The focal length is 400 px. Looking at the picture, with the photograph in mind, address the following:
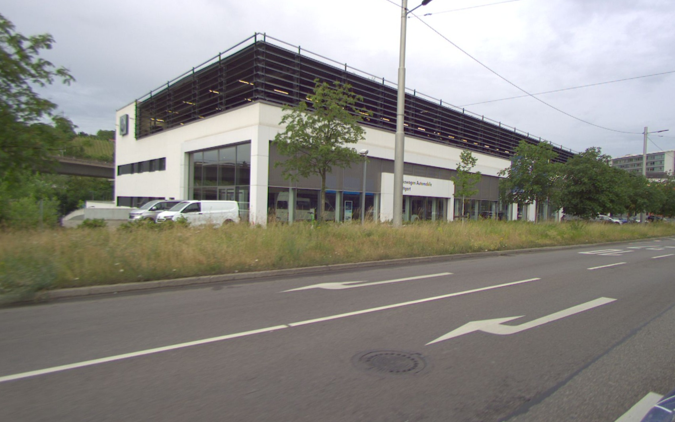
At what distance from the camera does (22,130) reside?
9.36m

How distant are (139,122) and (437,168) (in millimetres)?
34513

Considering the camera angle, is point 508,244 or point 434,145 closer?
point 508,244

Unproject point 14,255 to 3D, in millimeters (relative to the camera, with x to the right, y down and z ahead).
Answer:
(-5856, 782, 7357)

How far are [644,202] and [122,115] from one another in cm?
6066

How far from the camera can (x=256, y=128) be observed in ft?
86.5

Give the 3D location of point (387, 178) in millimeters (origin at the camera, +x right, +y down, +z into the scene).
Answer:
(4461, -2812, 35049)

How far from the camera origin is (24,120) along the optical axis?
30.3 feet

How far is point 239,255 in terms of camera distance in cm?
993

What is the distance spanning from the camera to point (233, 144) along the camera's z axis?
29.4 metres

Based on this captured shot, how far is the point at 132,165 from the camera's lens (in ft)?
158

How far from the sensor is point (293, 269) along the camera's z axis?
956 cm

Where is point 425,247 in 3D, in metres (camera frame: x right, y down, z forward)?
(2.97, 1.17, 13.25)

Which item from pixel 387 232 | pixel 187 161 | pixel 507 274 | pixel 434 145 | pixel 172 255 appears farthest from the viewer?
pixel 434 145

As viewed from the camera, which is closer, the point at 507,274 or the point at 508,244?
the point at 507,274

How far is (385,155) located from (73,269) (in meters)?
29.2

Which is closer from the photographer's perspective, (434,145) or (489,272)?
(489,272)

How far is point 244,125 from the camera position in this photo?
28086 mm

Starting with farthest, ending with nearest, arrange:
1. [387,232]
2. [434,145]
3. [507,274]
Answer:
[434,145]
[387,232]
[507,274]

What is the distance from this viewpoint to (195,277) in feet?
26.9

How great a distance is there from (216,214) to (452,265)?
17892 millimetres

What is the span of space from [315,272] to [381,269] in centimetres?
182

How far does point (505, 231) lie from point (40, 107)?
18358 mm
